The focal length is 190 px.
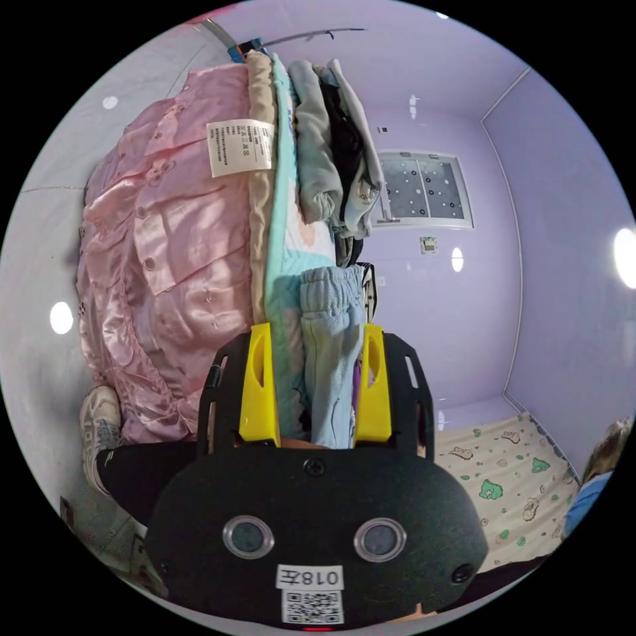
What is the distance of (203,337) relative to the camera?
0.642 ft

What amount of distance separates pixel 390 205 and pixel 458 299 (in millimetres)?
1362

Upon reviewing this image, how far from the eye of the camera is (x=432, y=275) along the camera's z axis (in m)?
1.856

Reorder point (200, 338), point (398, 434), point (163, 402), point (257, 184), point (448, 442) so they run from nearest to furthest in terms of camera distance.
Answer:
point (398, 434) < point (257, 184) < point (200, 338) < point (163, 402) < point (448, 442)

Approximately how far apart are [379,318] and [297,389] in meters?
1.981

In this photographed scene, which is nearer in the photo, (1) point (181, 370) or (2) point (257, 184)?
(2) point (257, 184)

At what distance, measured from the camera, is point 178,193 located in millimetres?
145

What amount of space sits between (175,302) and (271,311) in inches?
4.80

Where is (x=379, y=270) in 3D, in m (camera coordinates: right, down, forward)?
(0.660, -0.581, 1.957)

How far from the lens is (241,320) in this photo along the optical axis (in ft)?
0.650

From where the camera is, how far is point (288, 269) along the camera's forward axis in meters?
0.207

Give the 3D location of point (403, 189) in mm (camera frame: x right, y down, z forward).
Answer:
(973, -1541, 1701)

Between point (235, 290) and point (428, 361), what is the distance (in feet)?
8.063

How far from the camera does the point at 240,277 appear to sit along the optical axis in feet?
0.620

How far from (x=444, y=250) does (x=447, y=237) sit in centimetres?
15.9

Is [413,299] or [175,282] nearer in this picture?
[175,282]

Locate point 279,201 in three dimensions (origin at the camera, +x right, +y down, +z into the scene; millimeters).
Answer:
(-41, -125, 166)

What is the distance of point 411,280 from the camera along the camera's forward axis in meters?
1.917

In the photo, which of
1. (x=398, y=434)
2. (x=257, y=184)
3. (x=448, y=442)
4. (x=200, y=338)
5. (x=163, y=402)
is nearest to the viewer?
(x=398, y=434)

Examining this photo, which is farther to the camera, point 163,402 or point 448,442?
point 448,442

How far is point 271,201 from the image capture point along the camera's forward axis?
163 mm

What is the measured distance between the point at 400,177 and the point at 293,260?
2398 millimetres

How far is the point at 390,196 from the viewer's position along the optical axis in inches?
69.11
